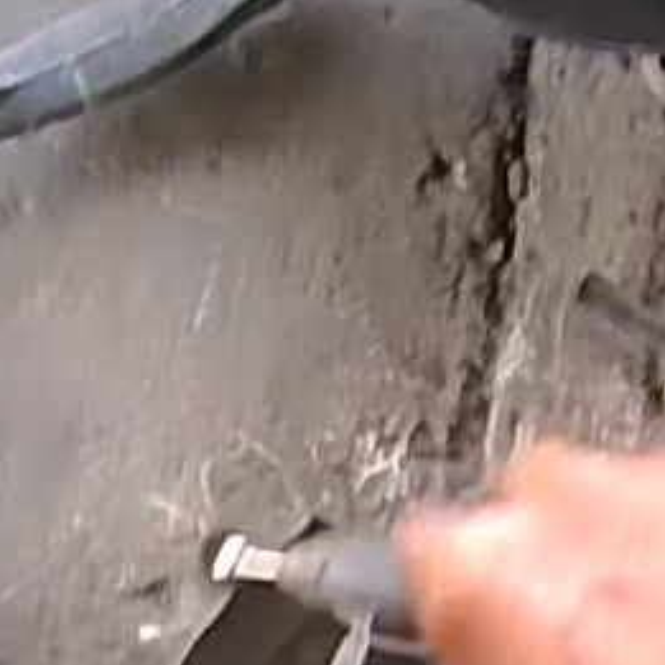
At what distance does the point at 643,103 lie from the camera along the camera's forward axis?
2.141 ft

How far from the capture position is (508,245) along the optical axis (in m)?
0.64

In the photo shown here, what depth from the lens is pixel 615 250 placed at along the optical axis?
635 mm

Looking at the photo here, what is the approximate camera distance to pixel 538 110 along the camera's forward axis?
25.87 inches

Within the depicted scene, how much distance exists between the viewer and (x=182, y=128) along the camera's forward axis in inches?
25.86

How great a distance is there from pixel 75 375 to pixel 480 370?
0.17 meters

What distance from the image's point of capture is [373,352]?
2.064ft

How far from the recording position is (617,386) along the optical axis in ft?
2.03

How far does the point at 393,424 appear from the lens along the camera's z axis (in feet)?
2.04

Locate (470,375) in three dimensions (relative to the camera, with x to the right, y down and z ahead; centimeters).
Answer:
(6.0, 1.8, 62.7)

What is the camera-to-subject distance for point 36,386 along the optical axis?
630 millimetres

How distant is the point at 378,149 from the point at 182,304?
4.45 inches

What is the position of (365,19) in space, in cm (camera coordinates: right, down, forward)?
(1.6, -14.7, 66.9)

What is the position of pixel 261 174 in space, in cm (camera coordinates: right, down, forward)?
(-3.2, -7.2, 65.1)

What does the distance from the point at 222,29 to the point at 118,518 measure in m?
0.22
